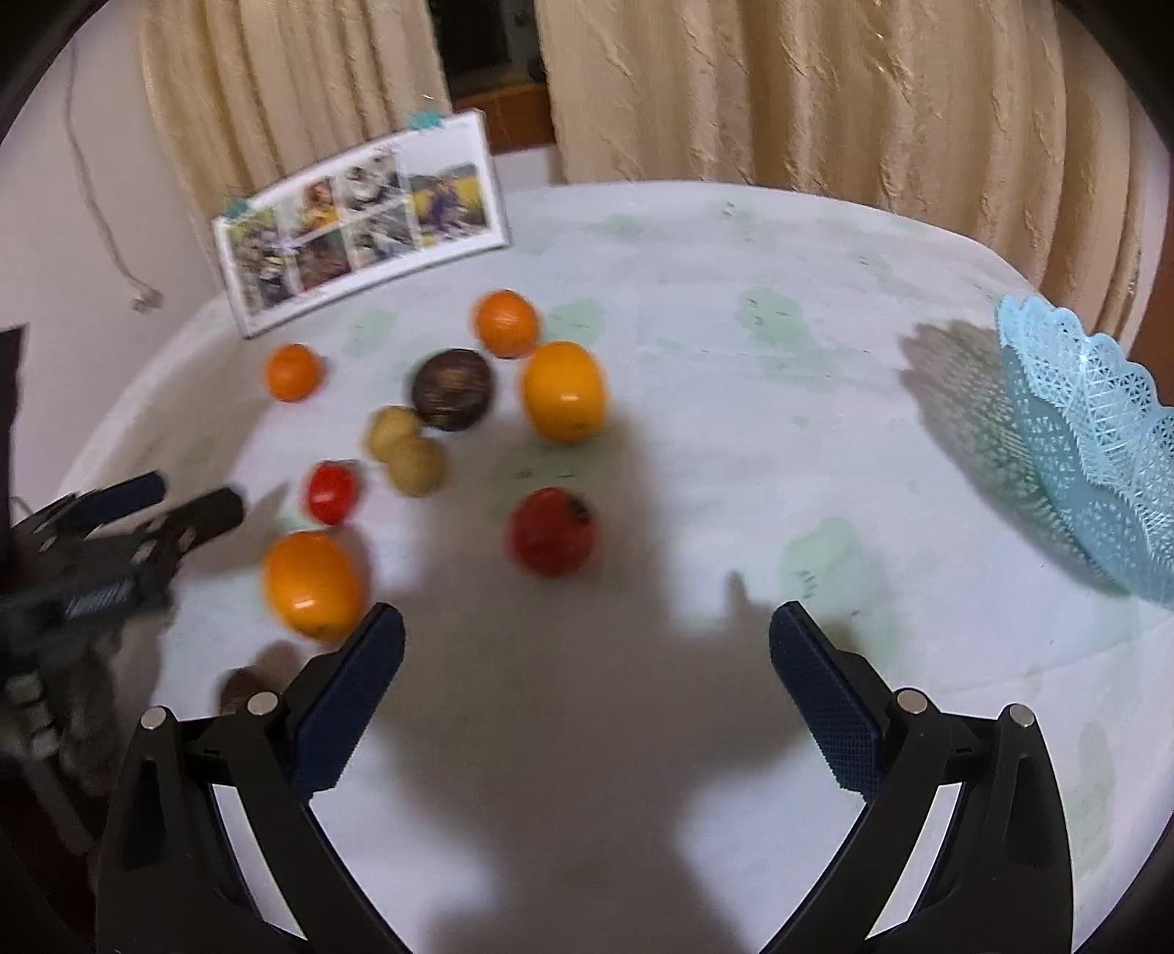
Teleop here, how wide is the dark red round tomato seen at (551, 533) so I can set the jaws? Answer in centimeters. about 2.9 cm
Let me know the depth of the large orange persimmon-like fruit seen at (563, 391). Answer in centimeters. about 17.3 cm
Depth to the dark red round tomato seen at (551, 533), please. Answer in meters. about 0.137 m
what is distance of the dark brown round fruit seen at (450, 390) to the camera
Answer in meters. about 0.197 m
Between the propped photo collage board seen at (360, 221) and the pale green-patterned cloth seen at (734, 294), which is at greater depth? the propped photo collage board
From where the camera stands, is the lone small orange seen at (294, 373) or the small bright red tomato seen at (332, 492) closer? the small bright red tomato
